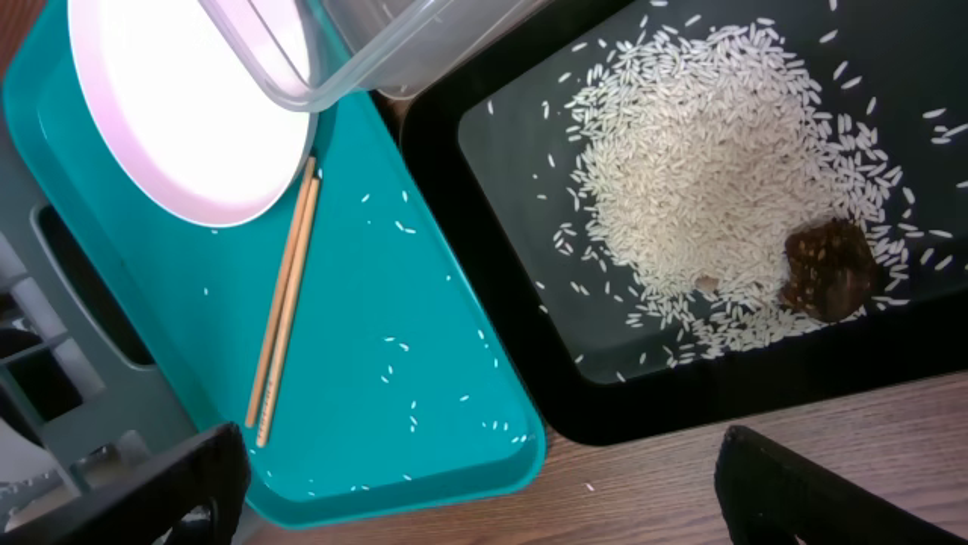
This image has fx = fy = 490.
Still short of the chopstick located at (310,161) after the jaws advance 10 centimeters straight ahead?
Yep

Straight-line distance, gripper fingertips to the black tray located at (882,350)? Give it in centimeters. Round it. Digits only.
21

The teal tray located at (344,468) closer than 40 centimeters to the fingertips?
Yep

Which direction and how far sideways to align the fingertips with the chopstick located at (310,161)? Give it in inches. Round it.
4 left

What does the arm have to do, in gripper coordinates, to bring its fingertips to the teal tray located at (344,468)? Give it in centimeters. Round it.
11 left, 22 down, 21 forward

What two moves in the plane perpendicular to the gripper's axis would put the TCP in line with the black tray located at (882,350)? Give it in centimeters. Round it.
17 right, 5 down

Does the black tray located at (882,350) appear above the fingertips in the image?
Yep

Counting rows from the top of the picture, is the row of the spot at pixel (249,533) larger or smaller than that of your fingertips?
Larger

